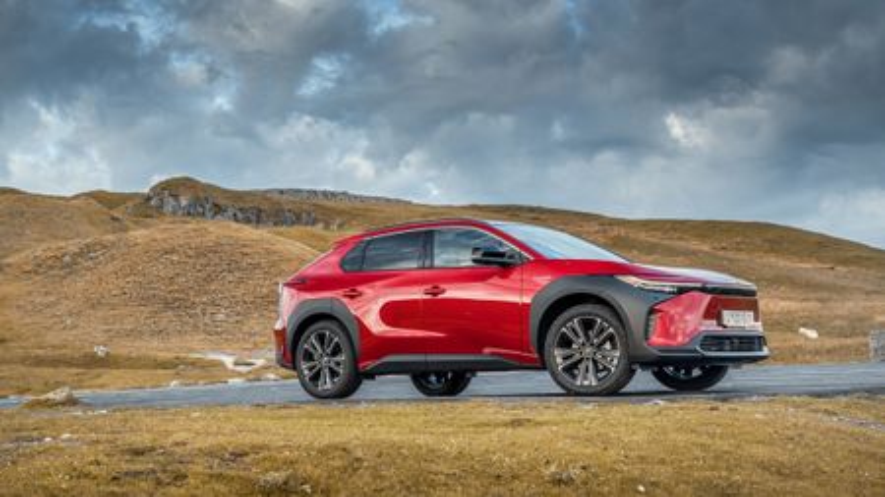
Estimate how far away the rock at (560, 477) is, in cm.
805.5
